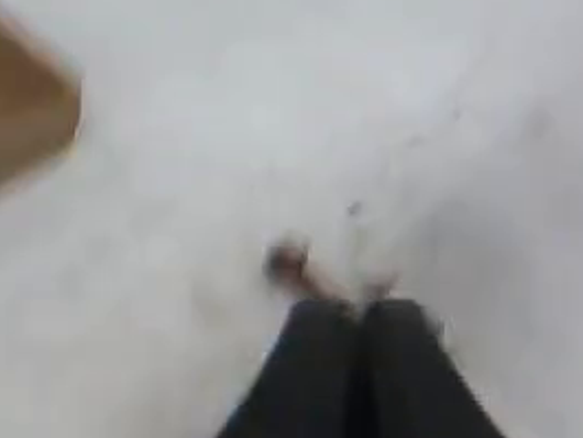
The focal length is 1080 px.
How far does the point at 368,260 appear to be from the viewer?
1.607 ft

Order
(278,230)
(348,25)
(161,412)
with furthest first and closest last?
(348,25), (278,230), (161,412)

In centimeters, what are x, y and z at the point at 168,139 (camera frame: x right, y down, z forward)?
(-5.8, -3.8, 51.6)

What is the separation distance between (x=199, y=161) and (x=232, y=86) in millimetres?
59

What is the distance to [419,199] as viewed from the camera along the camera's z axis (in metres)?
0.524

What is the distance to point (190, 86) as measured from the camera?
545 mm

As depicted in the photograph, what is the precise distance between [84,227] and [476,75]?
24.4 centimetres

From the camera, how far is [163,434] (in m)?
0.412

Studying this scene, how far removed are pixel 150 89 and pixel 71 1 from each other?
0.077 m

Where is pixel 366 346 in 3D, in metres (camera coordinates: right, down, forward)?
(0.007, 0.012, 0.105)

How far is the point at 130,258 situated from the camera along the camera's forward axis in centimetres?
46.3

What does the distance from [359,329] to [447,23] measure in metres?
0.539

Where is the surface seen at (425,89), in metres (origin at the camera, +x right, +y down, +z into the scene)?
(0.073, -0.070, 0.582)

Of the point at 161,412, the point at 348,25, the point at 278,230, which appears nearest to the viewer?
the point at 161,412

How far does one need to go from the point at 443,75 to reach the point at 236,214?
166 mm

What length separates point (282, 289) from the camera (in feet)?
1.535

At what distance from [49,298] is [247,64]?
0.596 feet

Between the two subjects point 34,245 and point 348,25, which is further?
point 348,25

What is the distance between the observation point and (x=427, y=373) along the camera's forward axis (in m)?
0.099

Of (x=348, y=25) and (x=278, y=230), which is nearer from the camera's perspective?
(x=278, y=230)

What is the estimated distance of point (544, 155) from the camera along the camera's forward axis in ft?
1.847

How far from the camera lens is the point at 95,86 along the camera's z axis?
530 millimetres
